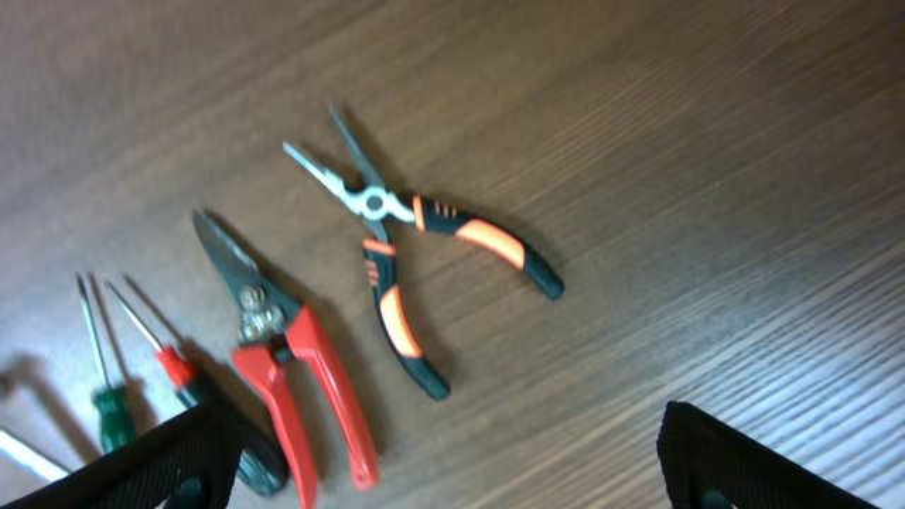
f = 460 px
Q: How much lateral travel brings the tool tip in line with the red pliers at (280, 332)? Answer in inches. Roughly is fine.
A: 4 inches to the left, more or less.
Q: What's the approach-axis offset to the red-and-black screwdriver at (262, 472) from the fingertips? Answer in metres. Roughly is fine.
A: Estimated 0.09 metres.
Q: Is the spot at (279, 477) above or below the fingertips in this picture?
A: The spot at (279, 477) appears below the fingertips in the picture.
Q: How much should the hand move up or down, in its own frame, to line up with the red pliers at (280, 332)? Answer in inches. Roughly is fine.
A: For the arm to point straight at the red pliers at (280, 332), its up/down shift in gripper coordinates is 3 inches down.
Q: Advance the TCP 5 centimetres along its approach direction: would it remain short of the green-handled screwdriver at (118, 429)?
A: Yes
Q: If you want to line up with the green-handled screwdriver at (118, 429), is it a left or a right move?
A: Pretty sure it's left.
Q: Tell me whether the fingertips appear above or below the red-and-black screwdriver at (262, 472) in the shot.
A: In the shot, the fingertips are above the red-and-black screwdriver at (262, 472).
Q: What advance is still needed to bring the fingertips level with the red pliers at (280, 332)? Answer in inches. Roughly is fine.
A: Approx. 5 inches.
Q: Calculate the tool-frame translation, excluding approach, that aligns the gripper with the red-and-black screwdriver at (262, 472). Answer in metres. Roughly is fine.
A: You'd move 0.10 metres to the left and 0.13 metres down.
